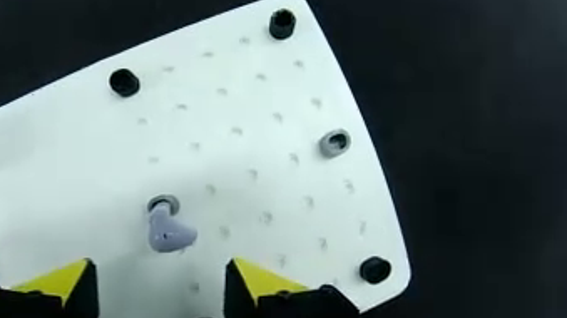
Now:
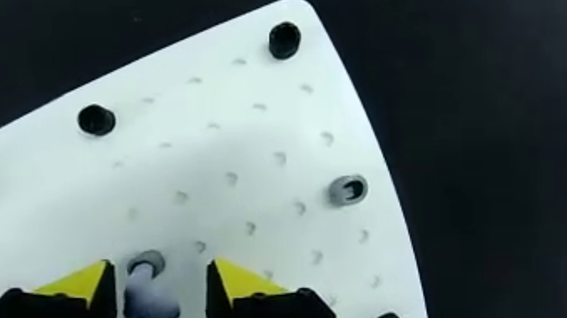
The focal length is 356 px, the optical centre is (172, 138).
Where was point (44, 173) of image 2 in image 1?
[73, 129]
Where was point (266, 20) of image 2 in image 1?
[267, 8]
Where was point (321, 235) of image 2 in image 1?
[313, 183]
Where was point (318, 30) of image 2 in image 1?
[310, 19]
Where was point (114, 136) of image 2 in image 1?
[139, 97]
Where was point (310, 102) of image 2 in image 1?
[302, 75]
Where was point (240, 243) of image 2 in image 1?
[244, 187]
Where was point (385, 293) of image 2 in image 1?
[370, 239]
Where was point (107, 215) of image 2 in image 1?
[130, 164]
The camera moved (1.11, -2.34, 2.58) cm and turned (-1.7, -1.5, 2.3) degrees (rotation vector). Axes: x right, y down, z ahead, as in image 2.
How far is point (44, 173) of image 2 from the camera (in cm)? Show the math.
Match in image 1: (73, 129)
Lens distortion: too large to triangulate
Estimated depth ≈ 15.1 cm
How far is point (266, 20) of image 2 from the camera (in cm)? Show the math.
Match in image 1: (267, 8)
Lens distortion: too large to triangulate
Estimated depth ≈ 13.9 cm
